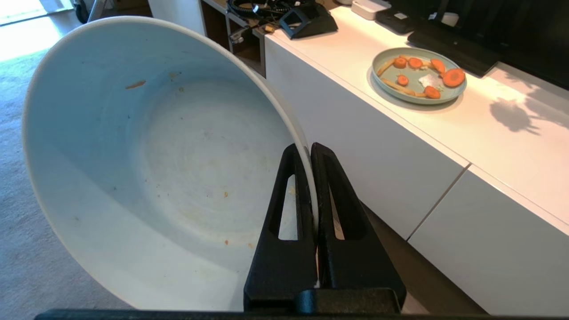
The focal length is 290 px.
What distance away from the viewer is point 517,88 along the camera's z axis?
0.619 metres

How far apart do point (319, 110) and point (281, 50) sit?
0.182m

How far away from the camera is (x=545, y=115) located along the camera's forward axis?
56.1 centimetres

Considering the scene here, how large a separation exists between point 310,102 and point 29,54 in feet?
5.120

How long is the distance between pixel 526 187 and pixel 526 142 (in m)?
0.111

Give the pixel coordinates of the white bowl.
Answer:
[155, 165]

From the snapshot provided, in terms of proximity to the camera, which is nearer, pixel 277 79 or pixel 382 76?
pixel 382 76

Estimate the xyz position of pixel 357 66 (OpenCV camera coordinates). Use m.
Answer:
(0.166, -0.221, 0.664)

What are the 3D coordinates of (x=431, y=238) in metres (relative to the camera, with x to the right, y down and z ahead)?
(0.319, 0.168, 0.626)

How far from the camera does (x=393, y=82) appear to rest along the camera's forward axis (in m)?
0.612

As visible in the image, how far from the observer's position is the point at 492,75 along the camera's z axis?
2.128 feet

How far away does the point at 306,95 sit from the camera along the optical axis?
74.0 cm

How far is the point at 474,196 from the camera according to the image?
19.32 inches

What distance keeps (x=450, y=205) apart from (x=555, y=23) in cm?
44.4

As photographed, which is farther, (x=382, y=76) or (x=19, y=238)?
(x=19, y=238)

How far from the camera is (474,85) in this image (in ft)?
2.042

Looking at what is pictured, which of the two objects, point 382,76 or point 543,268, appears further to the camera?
point 382,76

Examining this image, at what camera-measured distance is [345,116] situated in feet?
2.148
